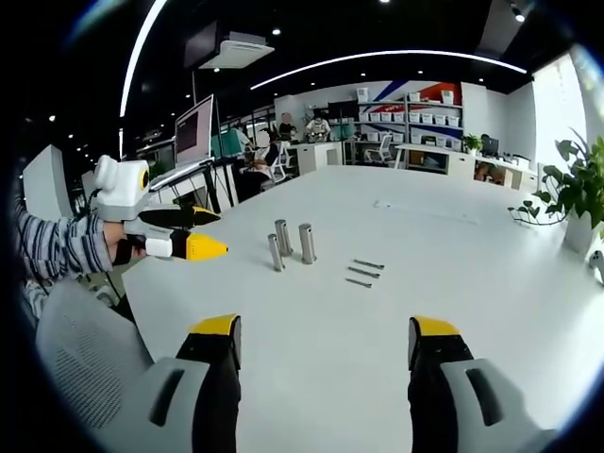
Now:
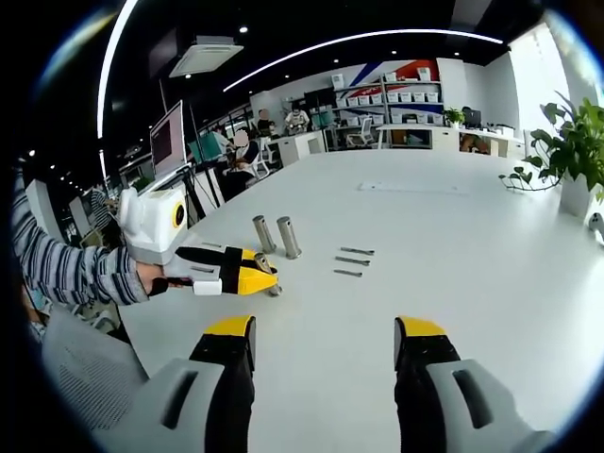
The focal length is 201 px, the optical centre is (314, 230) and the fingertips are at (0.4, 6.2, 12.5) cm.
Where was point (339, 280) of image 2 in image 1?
[351, 288]
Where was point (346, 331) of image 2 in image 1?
[354, 335]
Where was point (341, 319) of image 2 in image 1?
[350, 324]
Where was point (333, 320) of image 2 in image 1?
[342, 324]
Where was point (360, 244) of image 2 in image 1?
[372, 258]
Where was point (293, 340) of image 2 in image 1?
[303, 340]
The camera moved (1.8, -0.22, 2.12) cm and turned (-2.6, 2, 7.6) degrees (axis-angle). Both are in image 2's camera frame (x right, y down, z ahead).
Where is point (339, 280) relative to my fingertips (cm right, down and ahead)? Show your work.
Match in image 1: (351, 288)
Lens distortion: too large to triangulate
Depth ≈ 25.0 cm
Right of the camera = (x - centre x) × depth / focal length = (339 - 314) × 25.0 / 201 = 3.1 cm
Down from the camera = (y - centre y) × depth / focal length = (280 - 230) × 25.0 / 201 = 6.2 cm
Offset = (right, down, depth) - fingertips = (3.1, 6.2, 25.0) - (0.4, 6.2, 12.5) = (2.7, 0.0, 12.5) cm
Between the fingers? no
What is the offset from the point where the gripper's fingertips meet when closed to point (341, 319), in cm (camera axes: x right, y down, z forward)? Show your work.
Match in image 1: (350, 324)
Lens distortion: too large to triangulate
Depth ≈ 19.8 cm
Right of the camera ≈ 2.9 cm
Down from the camera ≈ 9.5 cm
Offset = (right, down, depth) - fingertips = (2.9, 9.5, 19.8) - (0.4, 6.2, 12.5) = (2.5, 3.3, 7.3) cm
Between the fingers? no
